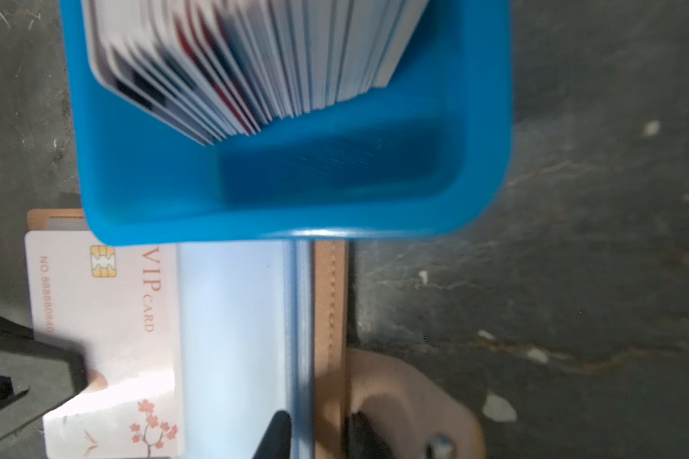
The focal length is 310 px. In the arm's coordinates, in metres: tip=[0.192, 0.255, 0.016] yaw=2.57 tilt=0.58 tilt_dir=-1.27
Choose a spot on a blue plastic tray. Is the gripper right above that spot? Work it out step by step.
Blue plastic tray: at (149, 177)
Where the gripper would land: (326, 425)
Gap right in the picture: about -0.045 m
Gap up in the picture: about 0.071 m
Picture right, in the arm's axes = (cos(yaw), sin(yaw)) = (cos(2.57), sin(2.57)) = (-0.841, 0.541)
Picture up, in the arm's axes = (-sin(yaw), cos(yaw)) = (-0.541, -0.841)
Move = gap right * picture right + gap up * picture up = -0.045 * (-0.841, 0.541) + 0.071 * (-0.541, -0.841) = (-0.001, -0.084) m
New position = tip + move = (0.192, 0.255) + (-0.001, -0.084) = (0.191, 0.171) m
Length of the move = sqrt((-0.001)^2 + (-0.084)^2) = 0.084 m
Lined up (within 0.02 m)? 0.084 >= 0.02, so no
